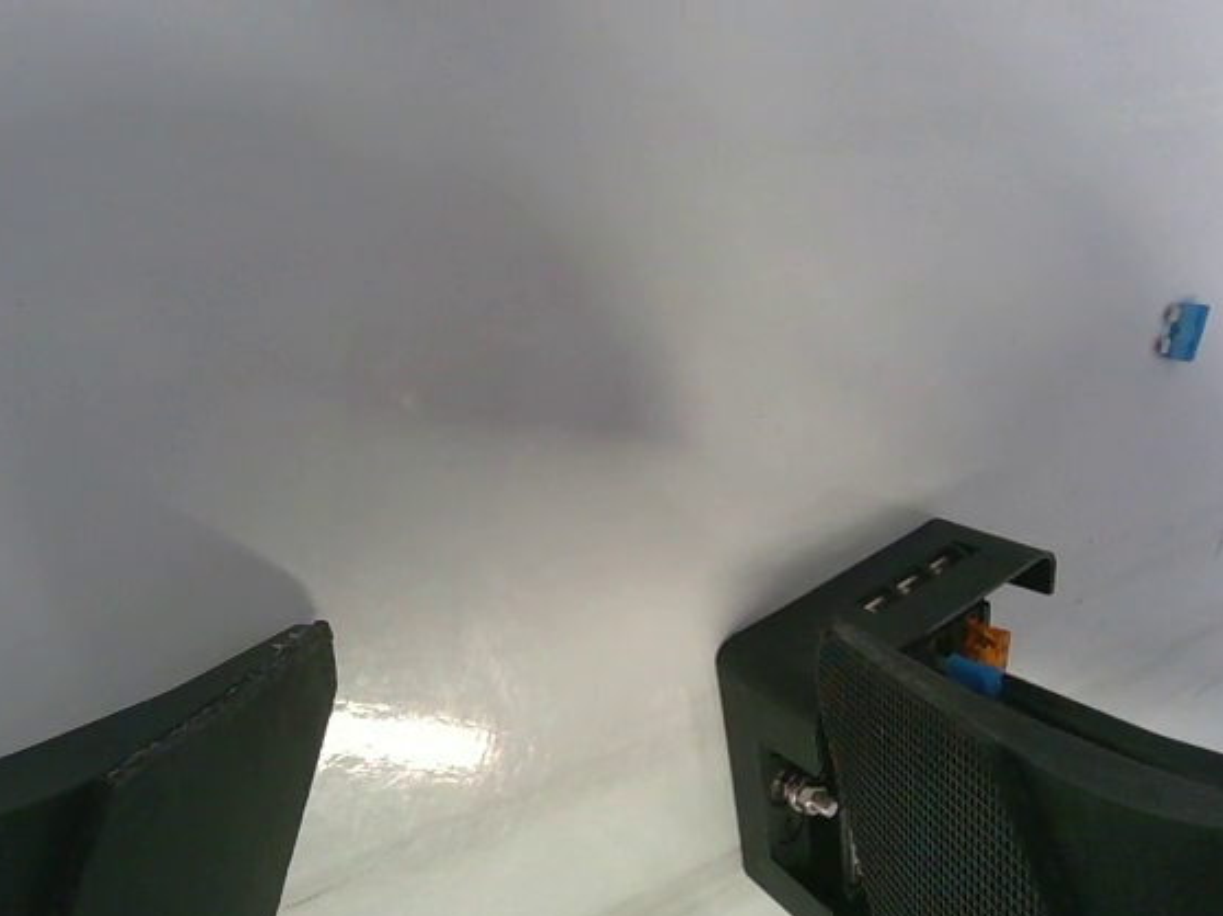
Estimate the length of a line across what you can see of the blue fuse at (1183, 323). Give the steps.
Physical size: about 2.0 cm
Edge pixels: (1171, 360), (1191, 300)
Apparent size = sqrt((1191 - 1171)^2 + (360 - 300)^2) = 63 px
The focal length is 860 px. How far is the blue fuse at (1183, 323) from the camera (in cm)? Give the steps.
Depth = focal length * physical size / apparent size = 860 * 2.0 / 63 = 27.3 cm
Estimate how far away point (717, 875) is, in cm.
23.5
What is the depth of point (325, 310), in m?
0.14
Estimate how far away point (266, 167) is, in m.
0.13
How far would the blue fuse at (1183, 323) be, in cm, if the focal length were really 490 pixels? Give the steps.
Depth = focal length * physical size / apparent size = 490 * 2.0 / 63 = 15.6 cm
